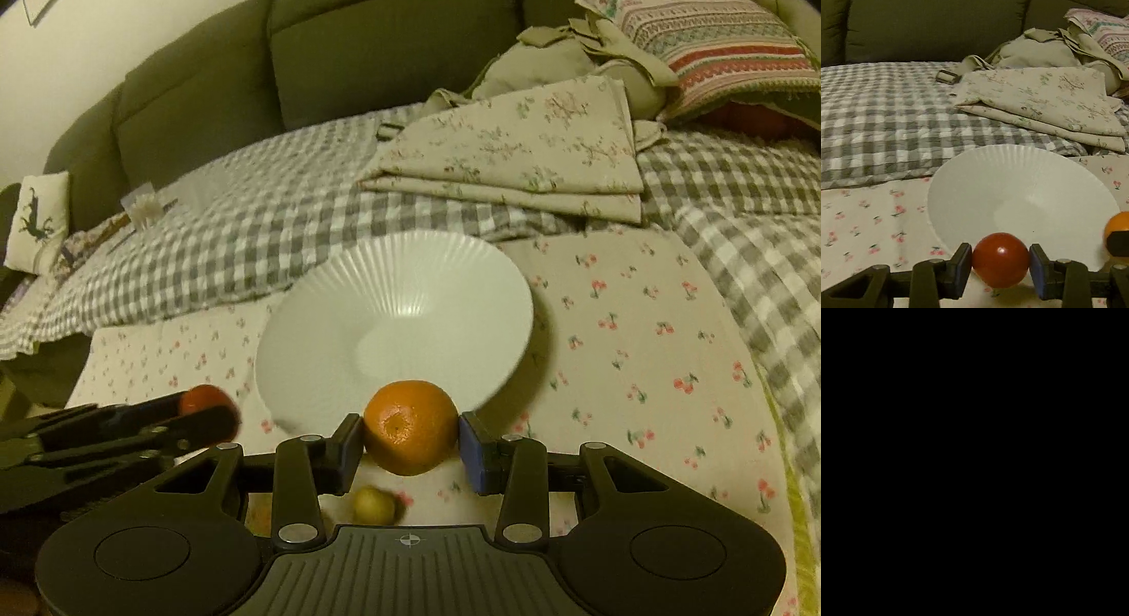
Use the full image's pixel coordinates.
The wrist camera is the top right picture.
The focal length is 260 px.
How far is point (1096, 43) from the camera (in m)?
0.56
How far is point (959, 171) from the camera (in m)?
0.30
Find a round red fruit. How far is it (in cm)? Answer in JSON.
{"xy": [1000, 259], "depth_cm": 14.4}
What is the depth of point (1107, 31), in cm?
53.9
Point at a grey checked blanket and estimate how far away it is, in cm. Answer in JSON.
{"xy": [830, 128], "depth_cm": 30.1}
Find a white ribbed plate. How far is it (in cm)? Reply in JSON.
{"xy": [1004, 177], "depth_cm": 33.2}
